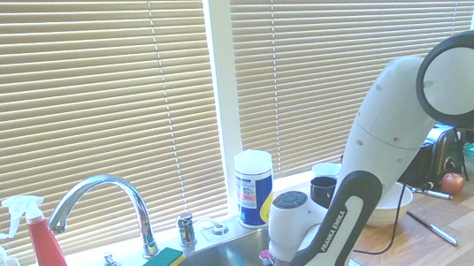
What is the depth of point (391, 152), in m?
0.492
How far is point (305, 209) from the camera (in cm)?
66.0
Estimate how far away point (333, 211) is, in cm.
52.9
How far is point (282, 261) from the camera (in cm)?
71.5
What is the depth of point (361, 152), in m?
0.509
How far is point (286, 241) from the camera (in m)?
0.686
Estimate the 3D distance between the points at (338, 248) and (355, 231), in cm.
4.0
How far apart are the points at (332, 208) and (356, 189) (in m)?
0.048
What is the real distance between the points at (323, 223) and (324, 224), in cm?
0.3
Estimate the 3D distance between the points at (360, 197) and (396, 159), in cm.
7.4
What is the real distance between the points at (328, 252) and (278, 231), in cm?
14.9
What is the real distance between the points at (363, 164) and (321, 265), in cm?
18.0
